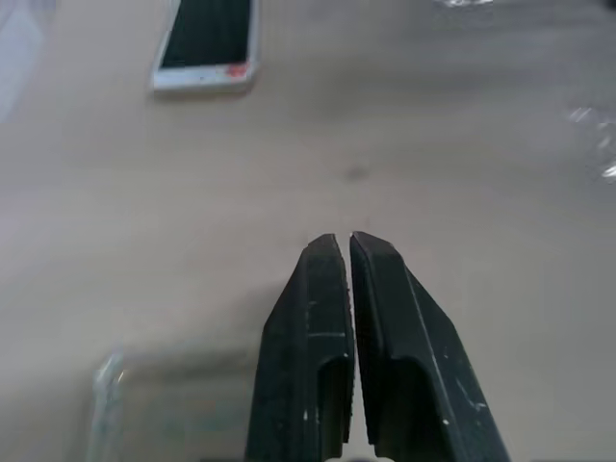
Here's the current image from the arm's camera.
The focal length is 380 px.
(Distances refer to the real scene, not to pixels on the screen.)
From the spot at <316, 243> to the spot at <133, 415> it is 3 in.
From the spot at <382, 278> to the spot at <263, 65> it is 7 in.
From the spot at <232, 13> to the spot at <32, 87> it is 5 in.
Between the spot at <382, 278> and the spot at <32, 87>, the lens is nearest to the spot at <382, 278>.
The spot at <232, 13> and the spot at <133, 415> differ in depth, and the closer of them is the spot at <133, 415>.
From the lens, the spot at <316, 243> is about 3 in away.
